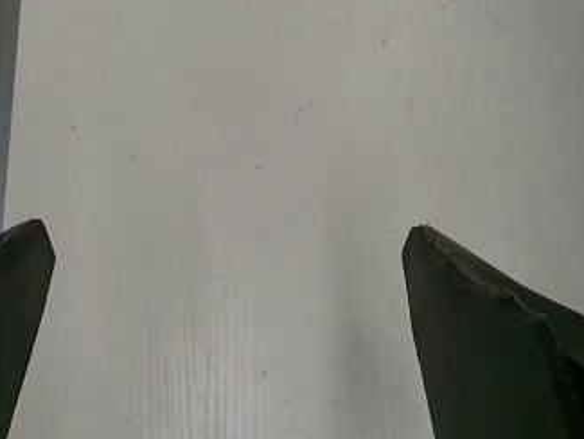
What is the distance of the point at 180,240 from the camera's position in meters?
0.341

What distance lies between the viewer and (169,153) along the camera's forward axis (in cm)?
35.1

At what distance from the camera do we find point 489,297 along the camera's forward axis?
10.5 cm

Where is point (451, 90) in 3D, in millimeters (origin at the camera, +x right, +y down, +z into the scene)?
(76, -62, 338)

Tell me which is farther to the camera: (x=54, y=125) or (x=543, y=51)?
(x=54, y=125)

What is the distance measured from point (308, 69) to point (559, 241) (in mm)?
143

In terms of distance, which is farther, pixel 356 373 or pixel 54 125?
pixel 54 125

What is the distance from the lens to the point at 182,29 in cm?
36.6

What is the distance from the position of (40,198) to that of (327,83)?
15.8 centimetres

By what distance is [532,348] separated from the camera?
0.287 ft

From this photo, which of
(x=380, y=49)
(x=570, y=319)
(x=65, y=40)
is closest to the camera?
(x=570, y=319)

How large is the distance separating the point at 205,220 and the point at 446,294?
0.228m

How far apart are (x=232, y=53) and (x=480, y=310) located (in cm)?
27.8

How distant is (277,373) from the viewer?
321mm

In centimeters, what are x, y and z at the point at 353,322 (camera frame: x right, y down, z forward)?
(2.7, 4.6, 32.1)

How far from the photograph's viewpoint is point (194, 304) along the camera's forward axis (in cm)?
33.2

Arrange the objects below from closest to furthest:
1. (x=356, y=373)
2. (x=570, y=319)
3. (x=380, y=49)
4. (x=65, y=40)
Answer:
(x=570, y=319), (x=356, y=373), (x=380, y=49), (x=65, y=40)

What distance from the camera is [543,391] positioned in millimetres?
83

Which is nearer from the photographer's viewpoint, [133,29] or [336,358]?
[336,358]

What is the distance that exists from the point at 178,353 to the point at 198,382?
0.63 inches

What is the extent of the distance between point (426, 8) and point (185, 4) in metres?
0.126

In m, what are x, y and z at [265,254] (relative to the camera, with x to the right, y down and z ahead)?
(-0.013, 0.016, 0.333)

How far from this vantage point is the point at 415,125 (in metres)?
0.337
